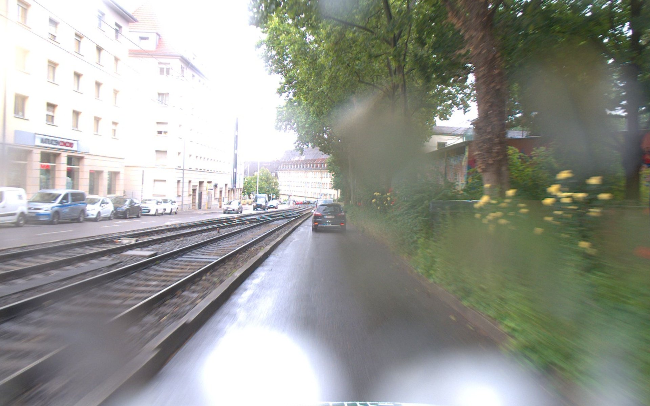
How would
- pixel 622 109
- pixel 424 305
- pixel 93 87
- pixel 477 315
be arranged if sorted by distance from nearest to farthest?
pixel 477 315, pixel 424 305, pixel 622 109, pixel 93 87

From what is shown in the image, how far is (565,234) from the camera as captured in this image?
22.9ft

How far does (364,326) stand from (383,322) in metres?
0.41

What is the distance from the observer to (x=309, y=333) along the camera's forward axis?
7284 mm

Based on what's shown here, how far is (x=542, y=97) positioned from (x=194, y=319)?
51.0 feet

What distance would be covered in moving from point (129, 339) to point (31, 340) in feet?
4.09

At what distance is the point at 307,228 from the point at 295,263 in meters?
16.3

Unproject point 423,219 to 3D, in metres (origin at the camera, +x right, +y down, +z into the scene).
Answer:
(2.62, 0.53, 15.45)

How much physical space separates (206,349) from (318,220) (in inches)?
850

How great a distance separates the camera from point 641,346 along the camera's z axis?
418 cm

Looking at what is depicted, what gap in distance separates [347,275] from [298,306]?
3813 mm

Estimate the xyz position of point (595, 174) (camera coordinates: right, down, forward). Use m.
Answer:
(8.40, -0.78, 17.33)

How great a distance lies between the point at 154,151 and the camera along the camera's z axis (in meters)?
58.2

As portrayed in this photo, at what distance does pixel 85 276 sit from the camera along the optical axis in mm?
11300

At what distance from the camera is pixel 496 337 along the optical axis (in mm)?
6594

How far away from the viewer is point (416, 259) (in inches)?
489

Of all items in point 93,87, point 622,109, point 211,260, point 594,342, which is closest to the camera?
point 594,342

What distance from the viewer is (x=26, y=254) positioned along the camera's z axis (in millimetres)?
14923

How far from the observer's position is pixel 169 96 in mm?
57871

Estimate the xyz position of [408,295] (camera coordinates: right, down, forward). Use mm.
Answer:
(1457, 1706, 10212)

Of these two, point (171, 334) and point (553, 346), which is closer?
point (553, 346)

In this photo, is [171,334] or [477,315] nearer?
[171,334]

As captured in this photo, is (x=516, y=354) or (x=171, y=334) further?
(x=171, y=334)
